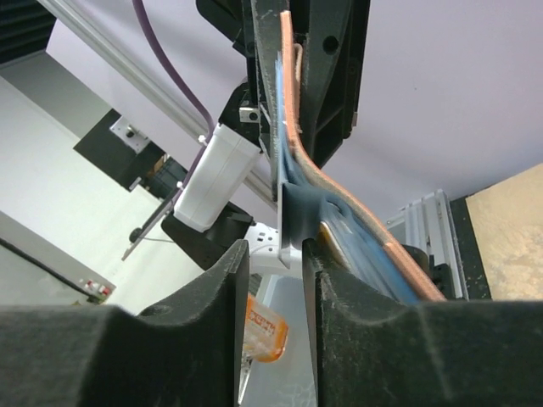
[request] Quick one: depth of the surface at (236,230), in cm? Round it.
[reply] around 47 cm
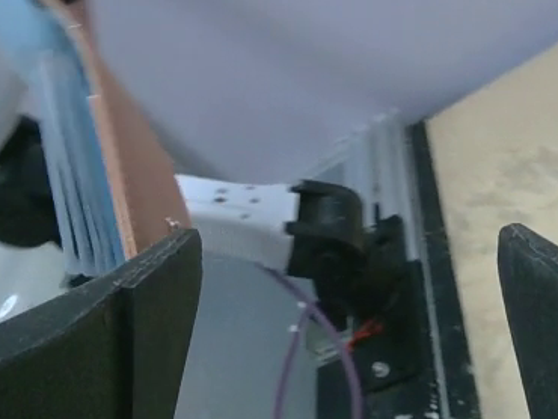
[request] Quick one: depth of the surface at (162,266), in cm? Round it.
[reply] around 12 cm
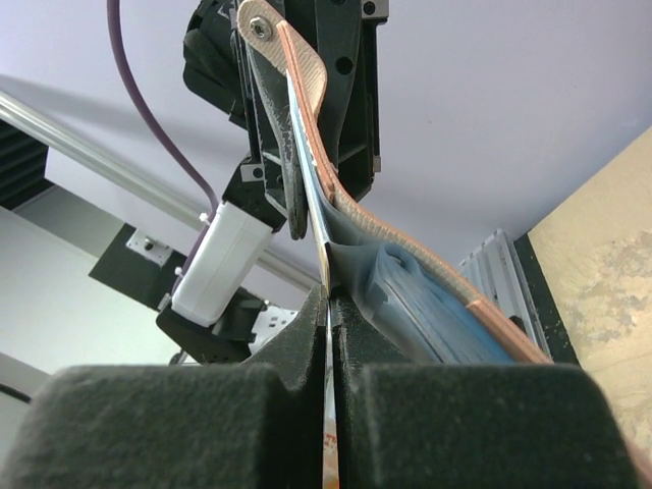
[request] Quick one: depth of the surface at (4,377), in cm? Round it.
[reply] around 255 cm
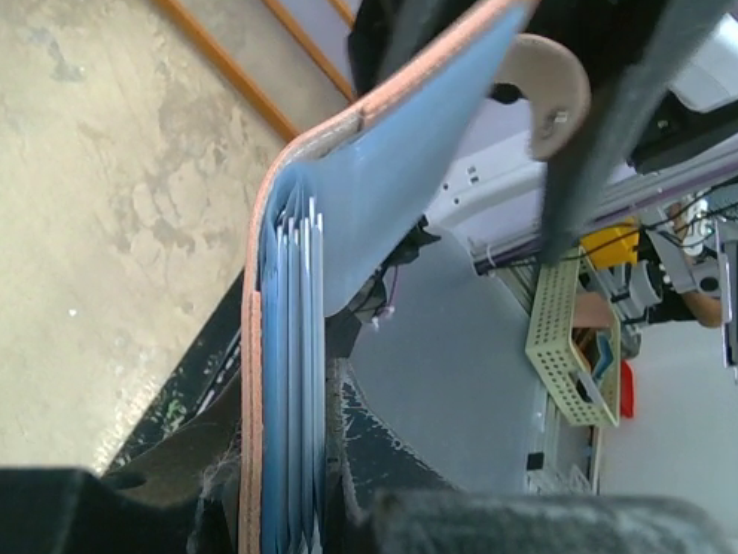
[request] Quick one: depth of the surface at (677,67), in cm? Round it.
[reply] around 14 cm
